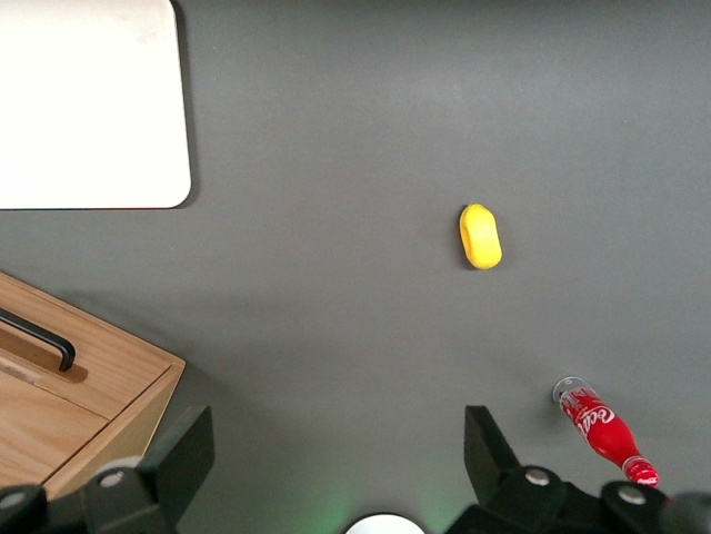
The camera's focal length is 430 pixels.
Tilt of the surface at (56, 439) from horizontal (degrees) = 78 deg
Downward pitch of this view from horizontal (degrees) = 78 deg
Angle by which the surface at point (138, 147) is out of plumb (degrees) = 90 deg
